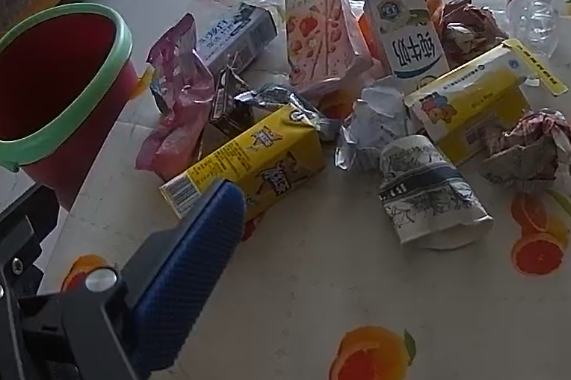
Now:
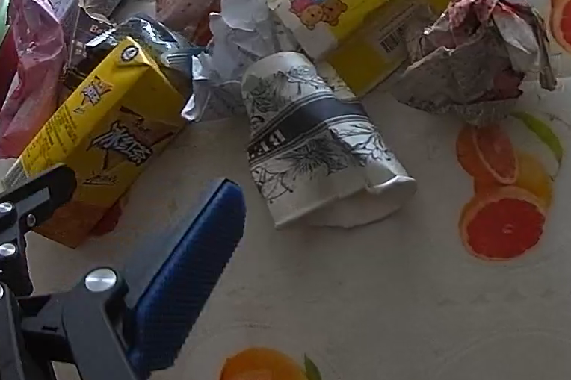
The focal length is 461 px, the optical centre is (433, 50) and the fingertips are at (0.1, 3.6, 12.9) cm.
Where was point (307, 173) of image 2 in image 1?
[422, 212]
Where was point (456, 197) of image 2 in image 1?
[510, 237]
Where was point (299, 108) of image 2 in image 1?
[429, 170]
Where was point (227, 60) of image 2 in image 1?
[368, 133]
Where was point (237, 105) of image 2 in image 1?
[366, 164]
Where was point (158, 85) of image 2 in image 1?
[313, 141]
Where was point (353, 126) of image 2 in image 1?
[462, 185]
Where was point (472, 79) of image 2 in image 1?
[531, 165]
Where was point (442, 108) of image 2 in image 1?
[507, 182]
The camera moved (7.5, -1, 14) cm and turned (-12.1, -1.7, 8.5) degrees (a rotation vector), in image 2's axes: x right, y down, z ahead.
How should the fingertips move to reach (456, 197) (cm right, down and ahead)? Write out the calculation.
In image 1: (510, 237)
Lens distortion: too large to triangulate
Depth ~ 21.9 cm
Right of the camera ~ 1.1 cm
Down from the camera ~ 7.3 cm
Offset = (right, down, depth) - fingertips = (1.1, 7.3, 21.9) - (0.1, 3.6, 12.9) = (1.0, 3.7, 9.0) cm
Between the fingers? no
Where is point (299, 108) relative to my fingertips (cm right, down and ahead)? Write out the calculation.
In image 1: (429, 170)
Lens distortion: small
With the camera's turn undone = (429, 170) rotated by (12.1, 1.7, -8.5) degrees = (453, 69)
Parallax in x = 453 - 299 = 154 px
Pixels from centre = 453 - 433 = 20 px
Depth = (focal length * move right - pixels from centre * move ahead) / parallax = (461 * 7.5 - 20 * 14) / 154 = (3457.5 - 280) / 154 = 3177.5 / 154 = 20.6 cm
Right of the camera ~ -6.2 cm
Down from the camera ~ 2.7 cm
Offset = (right, down, depth) - fingertips = (-6.2, 2.7, 20.6) - (0.1, 3.6, 12.9) = (-6.3, -0.9, 7.7) cm
Between the fingers? no
